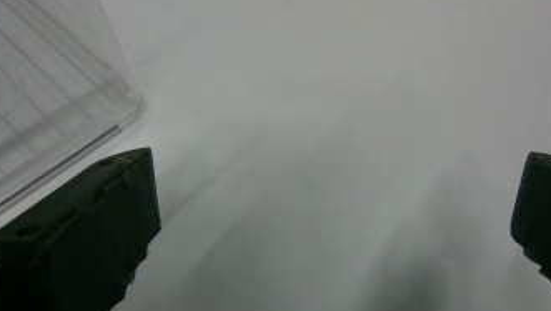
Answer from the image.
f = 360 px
Which has the larger depth value, pixel (162,113) or pixel (413,230)? Use a full sentence.

Out of pixel (162,113) and pixel (413,230), the one further from the camera is pixel (162,113).

Which has the larger depth value, pixel (428,35) or pixel (60,202)? Use a full sentence.

Out of pixel (428,35) and pixel (60,202), the one further from the camera is pixel (428,35).

Which has the larger depth value, pixel (317,143) or pixel (122,14)? Use a full sentence.

Out of pixel (317,143) and pixel (122,14), the one further from the camera is pixel (122,14).

